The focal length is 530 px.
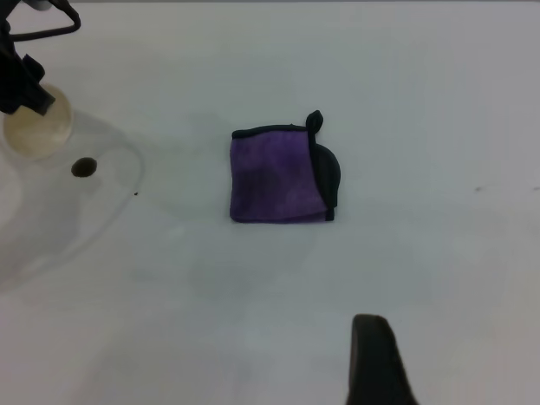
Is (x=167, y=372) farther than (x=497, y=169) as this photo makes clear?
No

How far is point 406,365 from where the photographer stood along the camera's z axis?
1.541 feet

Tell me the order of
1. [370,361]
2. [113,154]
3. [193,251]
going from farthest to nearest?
[113,154] > [193,251] > [370,361]

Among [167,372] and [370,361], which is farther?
[167,372]

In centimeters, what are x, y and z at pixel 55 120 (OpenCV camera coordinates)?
(-25.9, -9.8, 64.0)

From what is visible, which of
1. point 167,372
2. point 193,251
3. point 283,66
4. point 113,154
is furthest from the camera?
point 283,66

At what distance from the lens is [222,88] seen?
0.668 m

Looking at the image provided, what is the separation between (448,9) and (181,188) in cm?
44.7

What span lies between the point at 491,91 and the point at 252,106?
28.9 centimetres

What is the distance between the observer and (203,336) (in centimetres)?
49.2

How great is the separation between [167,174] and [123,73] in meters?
0.182

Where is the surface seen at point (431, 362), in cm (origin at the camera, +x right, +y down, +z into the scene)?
(14.3, 14.1, 47.1)

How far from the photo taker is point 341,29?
0.720 meters

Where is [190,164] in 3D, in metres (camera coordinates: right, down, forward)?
(-0.091, -0.044, 0.603)

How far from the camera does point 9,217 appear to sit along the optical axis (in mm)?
573

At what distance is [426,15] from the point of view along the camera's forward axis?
72.7 centimetres

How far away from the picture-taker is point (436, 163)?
59.0 centimetres

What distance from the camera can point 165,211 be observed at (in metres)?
0.570

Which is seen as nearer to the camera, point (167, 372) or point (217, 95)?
point (167, 372)

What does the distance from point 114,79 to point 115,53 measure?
0.160 feet

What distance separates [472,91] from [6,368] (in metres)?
0.587

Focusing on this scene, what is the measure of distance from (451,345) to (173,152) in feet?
1.179

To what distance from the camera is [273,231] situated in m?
0.551
